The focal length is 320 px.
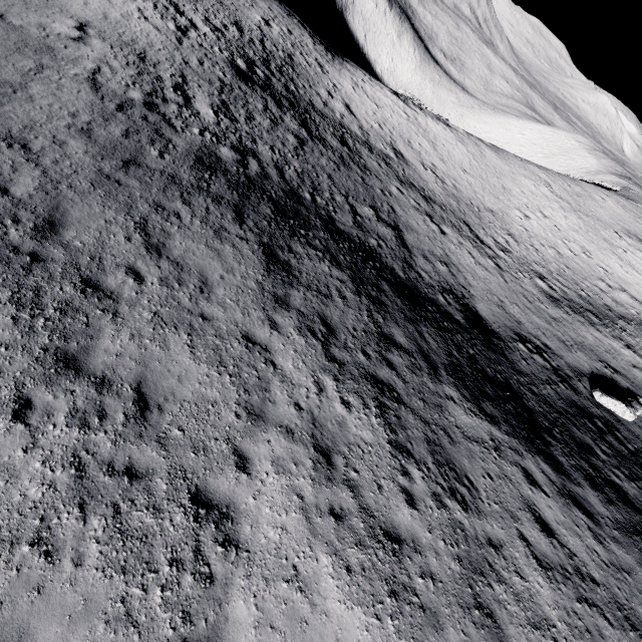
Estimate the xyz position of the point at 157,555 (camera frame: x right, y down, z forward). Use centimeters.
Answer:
(-275, 394, 541)

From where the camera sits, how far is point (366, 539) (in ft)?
22.3

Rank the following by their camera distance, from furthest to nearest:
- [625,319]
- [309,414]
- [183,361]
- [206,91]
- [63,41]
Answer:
[625,319]
[206,91]
[63,41]
[309,414]
[183,361]

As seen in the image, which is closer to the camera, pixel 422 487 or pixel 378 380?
pixel 422 487

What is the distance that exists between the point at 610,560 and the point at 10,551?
13.3 metres

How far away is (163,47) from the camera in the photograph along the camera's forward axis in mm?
18250

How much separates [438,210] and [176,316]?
23.2 m

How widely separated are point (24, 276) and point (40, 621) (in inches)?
261

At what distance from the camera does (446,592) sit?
21.9 feet

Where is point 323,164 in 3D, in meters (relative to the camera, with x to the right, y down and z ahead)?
(0.16, -9.81, 20.06)

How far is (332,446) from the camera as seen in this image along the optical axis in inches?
312

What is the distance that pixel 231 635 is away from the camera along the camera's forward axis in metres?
5.15

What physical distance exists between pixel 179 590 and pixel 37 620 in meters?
1.82

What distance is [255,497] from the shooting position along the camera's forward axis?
6.57m

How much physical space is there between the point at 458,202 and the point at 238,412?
28.2 metres

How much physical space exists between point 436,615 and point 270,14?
45.0 metres

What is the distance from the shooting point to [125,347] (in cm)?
741

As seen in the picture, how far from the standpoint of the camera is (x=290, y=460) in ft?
24.0

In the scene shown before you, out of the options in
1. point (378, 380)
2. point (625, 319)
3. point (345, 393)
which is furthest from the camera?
point (625, 319)

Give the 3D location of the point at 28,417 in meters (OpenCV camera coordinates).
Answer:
(-5.34, 1.77, 5.87)

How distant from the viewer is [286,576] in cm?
588

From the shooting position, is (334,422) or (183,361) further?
(334,422)

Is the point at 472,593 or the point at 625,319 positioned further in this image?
the point at 625,319
